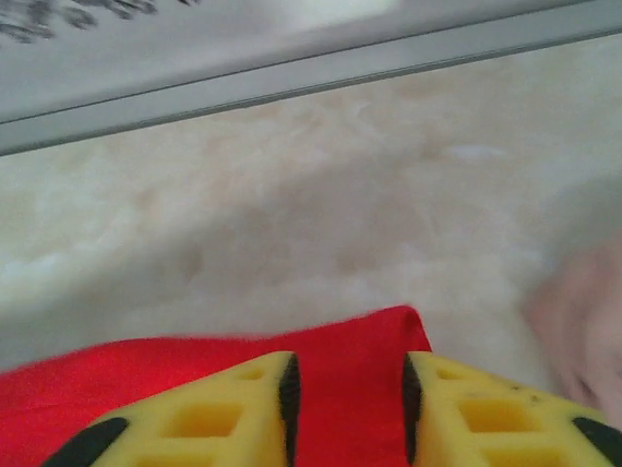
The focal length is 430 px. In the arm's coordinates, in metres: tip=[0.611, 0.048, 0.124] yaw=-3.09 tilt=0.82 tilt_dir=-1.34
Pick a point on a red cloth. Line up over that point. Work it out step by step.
Red cloth: pixel (350, 419)
Going straight down, the gripper lands at: (388, 372)
Error right in the image ~ -0.015 m
Error up in the image ~ -0.016 m
Image right, in the arm's axes = (cos(yaw), sin(yaw)) = (cos(-3.09), sin(-3.09)) = (-0.999, -0.052)
Image up, in the arm's axes = (-sin(yaw), cos(yaw)) = (0.052, -0.999)
Move = error right * image right + error up * image up = -0.015 * (-0.999, -0.052) + (-0.016) * (0.052, -0.999) = (0.014, 0.017) m
Target = tip + move = (0.611, 0.048) + (0.014, 0.017) = (0.625, 0.065) m
Distance to move = sqrt(0.014**2 + 0.017**2) = 0.022 m
Lined up to begin with (within 0.02 m)? 0.022 >= 0.02, so no
